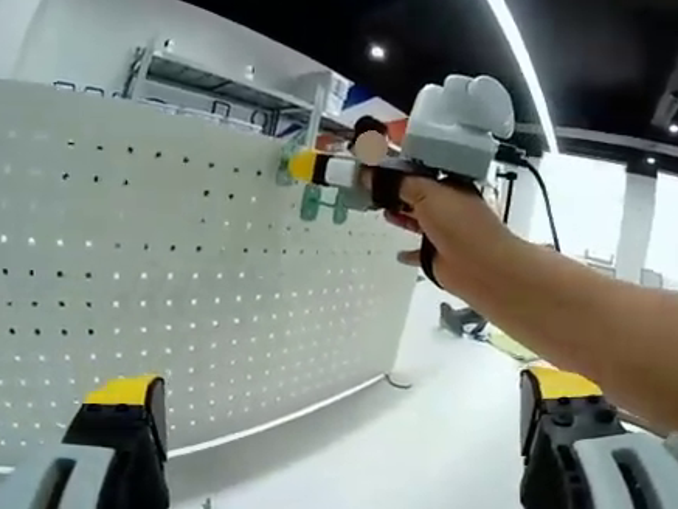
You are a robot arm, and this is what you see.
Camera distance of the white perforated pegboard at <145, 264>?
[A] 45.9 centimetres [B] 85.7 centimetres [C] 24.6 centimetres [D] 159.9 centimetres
C

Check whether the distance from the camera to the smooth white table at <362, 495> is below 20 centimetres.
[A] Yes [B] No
B

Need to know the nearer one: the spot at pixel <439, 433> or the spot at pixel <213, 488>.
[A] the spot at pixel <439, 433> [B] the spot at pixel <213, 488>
B

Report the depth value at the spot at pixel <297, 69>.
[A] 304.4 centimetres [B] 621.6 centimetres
A

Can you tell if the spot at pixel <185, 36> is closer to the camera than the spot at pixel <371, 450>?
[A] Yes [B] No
B

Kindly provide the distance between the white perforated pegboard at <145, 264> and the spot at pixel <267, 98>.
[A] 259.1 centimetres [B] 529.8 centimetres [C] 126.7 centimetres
A

